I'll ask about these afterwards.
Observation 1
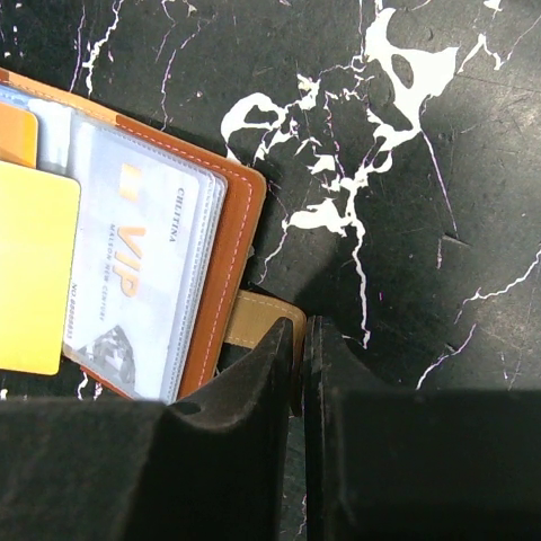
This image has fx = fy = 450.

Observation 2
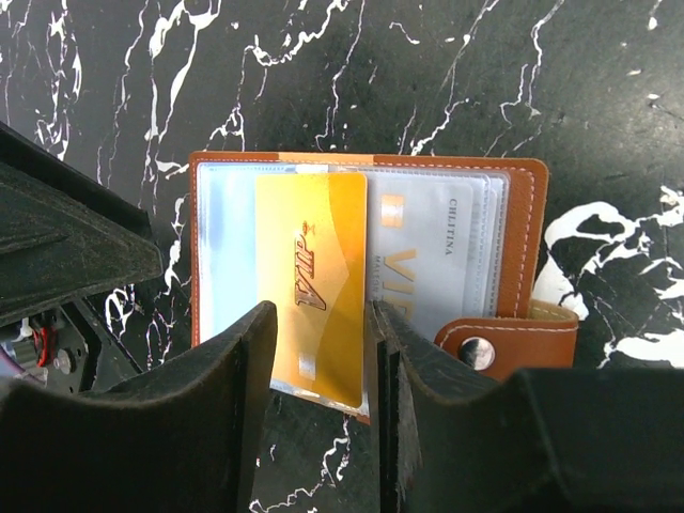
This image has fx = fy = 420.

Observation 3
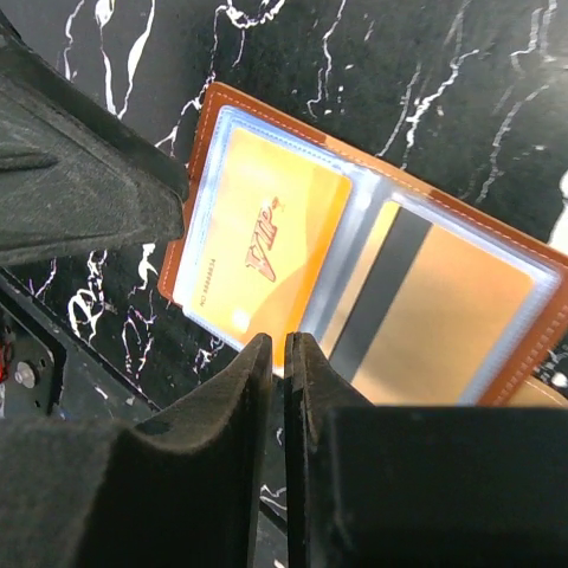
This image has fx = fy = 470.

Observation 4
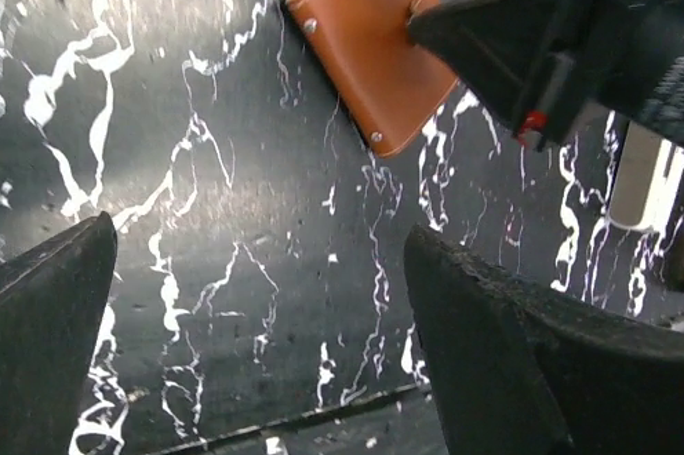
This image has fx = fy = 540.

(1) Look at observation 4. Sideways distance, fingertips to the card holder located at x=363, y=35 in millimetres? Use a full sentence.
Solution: The left-right offset of the card holder located at x=363, y=35 with respect to the end effector is 52 millimeters to the right.
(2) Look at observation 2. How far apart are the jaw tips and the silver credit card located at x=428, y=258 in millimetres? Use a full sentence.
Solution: The silver credit card located at x=428, y=258 sits 42 millimeters from the gripper's fingertips.
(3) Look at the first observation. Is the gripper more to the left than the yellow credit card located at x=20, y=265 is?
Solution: Nope
